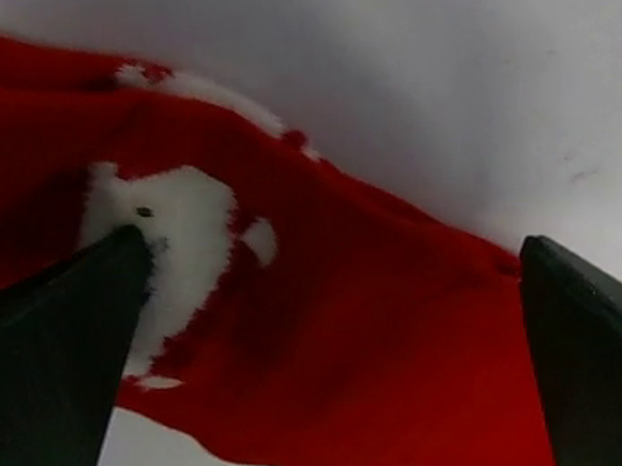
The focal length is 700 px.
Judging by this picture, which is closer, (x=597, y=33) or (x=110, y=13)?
(x=110, y=13)

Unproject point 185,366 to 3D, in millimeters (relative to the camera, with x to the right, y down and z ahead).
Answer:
(-29, 31, 170)

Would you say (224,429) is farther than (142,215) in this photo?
Yes

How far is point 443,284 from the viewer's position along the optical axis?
0.168 meters

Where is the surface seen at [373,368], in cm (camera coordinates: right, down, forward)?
(1.6, 3.4, 18.2)

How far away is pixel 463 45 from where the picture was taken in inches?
5.50

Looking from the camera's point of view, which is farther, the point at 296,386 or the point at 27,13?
the point at 296,386

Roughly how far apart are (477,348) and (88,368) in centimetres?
10.1

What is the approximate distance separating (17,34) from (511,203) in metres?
0.115

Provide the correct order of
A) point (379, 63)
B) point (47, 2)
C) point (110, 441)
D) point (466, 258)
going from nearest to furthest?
1. point (47, 2)
2. point (379, 63)
3. point (466, 258)
4. point (110, 441)

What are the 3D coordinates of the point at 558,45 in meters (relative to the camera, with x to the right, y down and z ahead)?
(0.053, -0.040, 0.144)

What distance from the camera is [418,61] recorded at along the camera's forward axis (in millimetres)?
140

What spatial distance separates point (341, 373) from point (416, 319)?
24 mm

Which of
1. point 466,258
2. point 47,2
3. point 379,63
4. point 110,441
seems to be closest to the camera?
point 47,2

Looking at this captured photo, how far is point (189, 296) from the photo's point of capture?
159 mm

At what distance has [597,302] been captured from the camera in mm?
102

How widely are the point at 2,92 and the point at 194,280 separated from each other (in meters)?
0.056

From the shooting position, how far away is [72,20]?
121 mm

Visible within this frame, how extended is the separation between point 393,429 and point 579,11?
120 millimetres

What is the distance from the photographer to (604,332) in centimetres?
9.7

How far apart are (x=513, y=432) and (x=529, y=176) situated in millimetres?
87

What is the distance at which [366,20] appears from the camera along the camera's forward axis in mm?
132

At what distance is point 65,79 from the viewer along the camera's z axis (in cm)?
12.6
